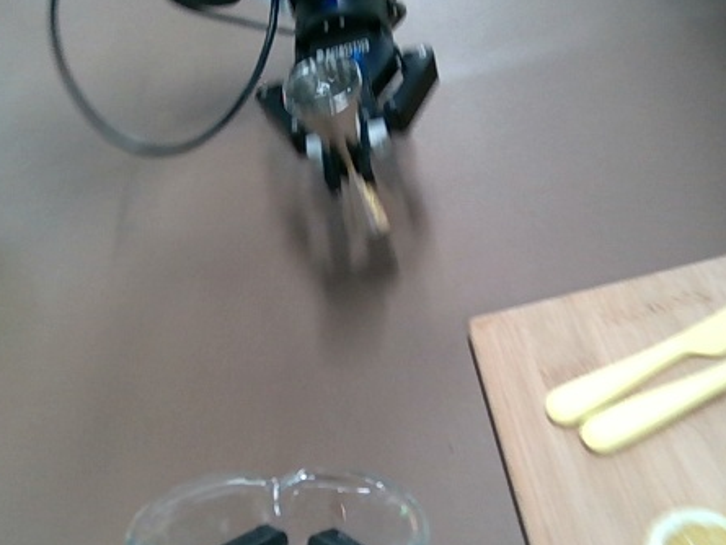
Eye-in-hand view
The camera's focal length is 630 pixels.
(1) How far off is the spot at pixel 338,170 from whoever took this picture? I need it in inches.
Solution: 17.2
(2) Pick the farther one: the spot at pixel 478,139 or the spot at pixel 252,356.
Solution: spot at pixel 478,139
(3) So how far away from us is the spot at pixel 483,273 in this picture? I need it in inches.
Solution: 18.9
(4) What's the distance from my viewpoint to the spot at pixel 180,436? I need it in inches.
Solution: 17.8
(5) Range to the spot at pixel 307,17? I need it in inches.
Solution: 16.0
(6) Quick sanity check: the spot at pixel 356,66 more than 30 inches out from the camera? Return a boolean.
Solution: False
